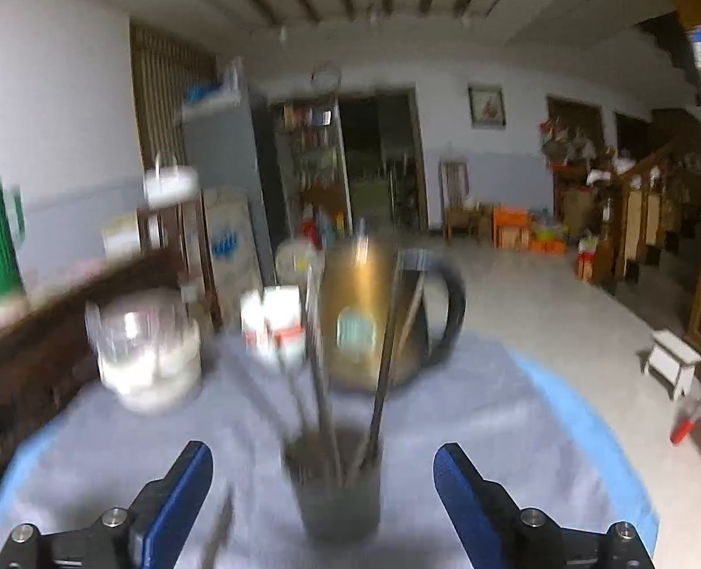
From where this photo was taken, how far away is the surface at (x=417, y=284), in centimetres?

I'd estimate 45.7 cm.

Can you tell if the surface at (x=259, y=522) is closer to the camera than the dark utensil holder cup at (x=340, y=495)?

No.

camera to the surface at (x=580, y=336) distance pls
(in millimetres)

Depth: 1782 mm.

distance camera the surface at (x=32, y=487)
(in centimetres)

Depth: 27.6 cm.

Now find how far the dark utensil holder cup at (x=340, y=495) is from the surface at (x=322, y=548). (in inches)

I'd say 3.4 in.

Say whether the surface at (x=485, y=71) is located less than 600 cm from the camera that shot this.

Yes.

